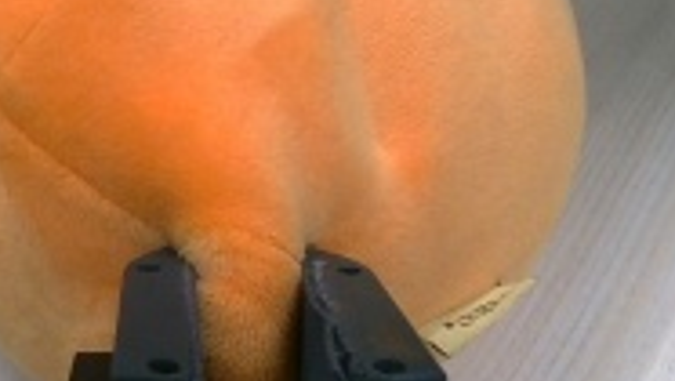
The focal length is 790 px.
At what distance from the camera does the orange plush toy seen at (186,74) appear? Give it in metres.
0.092m
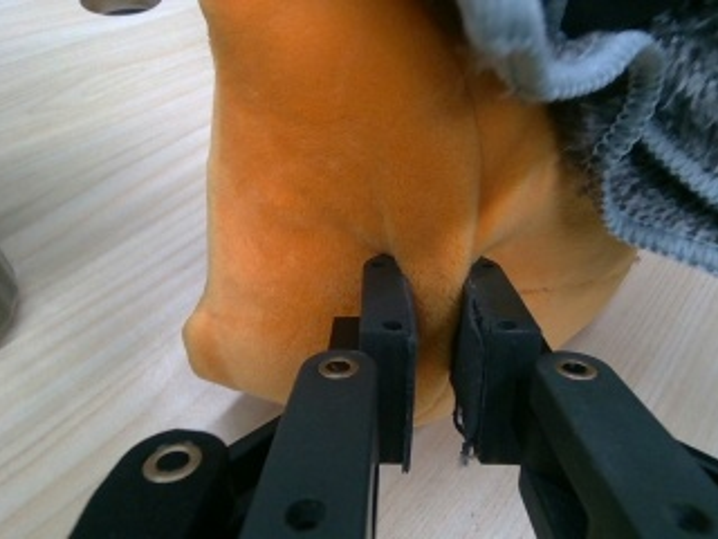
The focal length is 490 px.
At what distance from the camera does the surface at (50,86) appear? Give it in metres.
0.262m
